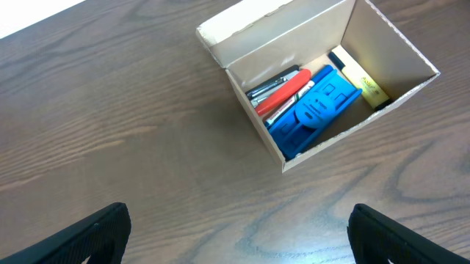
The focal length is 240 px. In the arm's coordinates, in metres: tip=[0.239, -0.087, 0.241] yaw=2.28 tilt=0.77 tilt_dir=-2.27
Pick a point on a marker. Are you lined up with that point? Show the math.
Marker: pixel (361, 80)
Where the gripper would land if lowered vertically: (264, 209)
Offset right in the image ≈ 0.146 m
Offset up in the image ≈ 0.181 m
Image right, in the arm's axes = (cos(yaw), sin(yaw)) = (cos(2.28), sin(2.28)) = (-0.651, 0.759)
Image up, in the arm's axes = (-sin(yaw), cos(yaw)) = (-0.759, -0.651)
Move = offset right × image right + offset up × image up = 0.146 × (-0.651, 0.759) + 0.181 × (-0.759, -0.651) = (-0.232, -0.007) m
Target = tip + move = (0.239, -0.087) + (-0.232, -0.007) = (0.007, -0.094) m
Length of the move = √((-0.232)² + (-0.007)²) = 0.232 m
Lined up (within 0.02 m)? 0.232 ≥ 0.02, so no
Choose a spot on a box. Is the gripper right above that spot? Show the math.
Box: pixel (258, 35)
Where the gripper would land if lowered vertically: (264, 209)
Offset right in the image ≈ -0.003 m
Offset up in the image ≈ 0.290 m
Image right, in the arm's axes = (cos(yaw), sin(yaw)) = (cos(2.28), sin(2.28)) = (-0.651, 0.759)
Image up, in the arm's axes = (-sin(yaw), cos(yaw)) = (-0.759, -0.651)
Move = offset right × image right + offset up × image up = -0.003 × (-0.651, 0.759) + 0.290 × (-0.759, -0.651) = (-0.218, -0.191) m
Target = tip + move = (0.239, -0.087) + (-0.218, -0.191) = (0.021, -0.278) m
Length of the move = √((-0.218)² + (-0.191)²) = 0.290 m
Lined up (within 0.02 m)? 0.290 ≥ 0.02, so no
